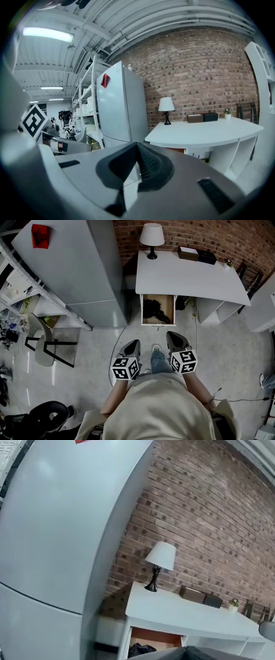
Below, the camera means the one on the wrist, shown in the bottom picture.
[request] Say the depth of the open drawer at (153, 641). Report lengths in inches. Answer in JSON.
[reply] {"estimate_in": 24.0}
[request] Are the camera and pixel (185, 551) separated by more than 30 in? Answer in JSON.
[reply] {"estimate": true}
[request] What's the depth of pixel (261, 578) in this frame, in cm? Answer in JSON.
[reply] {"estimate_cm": 106.0}
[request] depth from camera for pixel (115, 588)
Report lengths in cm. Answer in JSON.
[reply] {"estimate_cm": 107.5}
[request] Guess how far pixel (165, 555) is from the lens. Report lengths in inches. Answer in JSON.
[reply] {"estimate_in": 34.2}
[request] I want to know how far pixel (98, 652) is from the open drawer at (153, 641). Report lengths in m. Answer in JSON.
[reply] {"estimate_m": 0.742}
